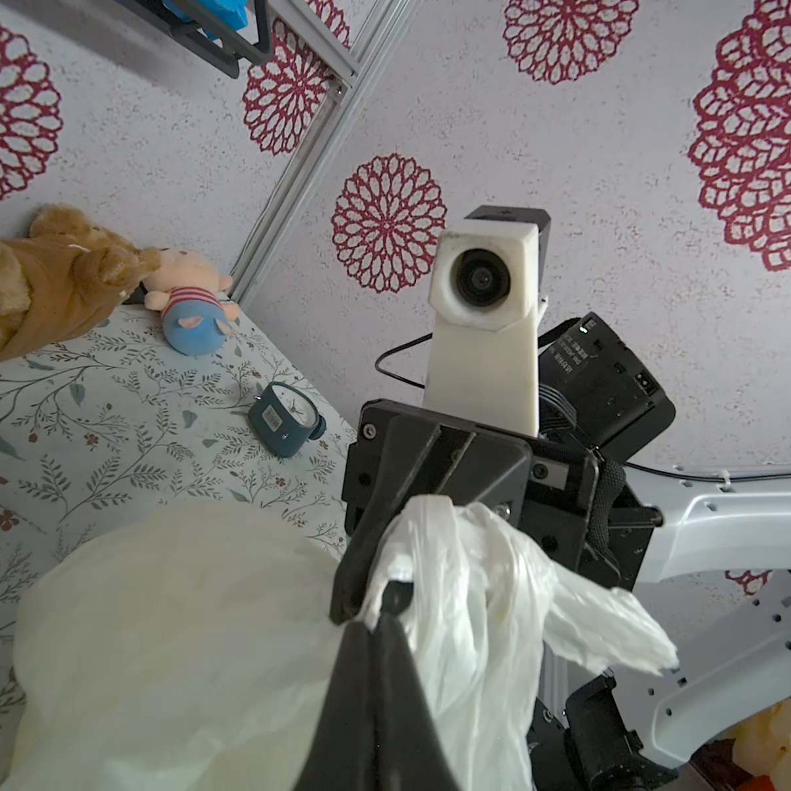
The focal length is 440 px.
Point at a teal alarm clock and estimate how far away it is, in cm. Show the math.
Position in the image: (285, 418)
Edge pixels: (263, 391), (303, 443)
Size in the image = √((303 − 263)² + (443 − 391)²) = 66 px
True size ≈ 8.4 cm
Depth = focal length × true size / size in the image = 440 × 8.4 / 66 = 56.0 cm
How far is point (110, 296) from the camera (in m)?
0.452
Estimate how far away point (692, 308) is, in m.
0.620
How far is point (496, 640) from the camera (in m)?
0.107
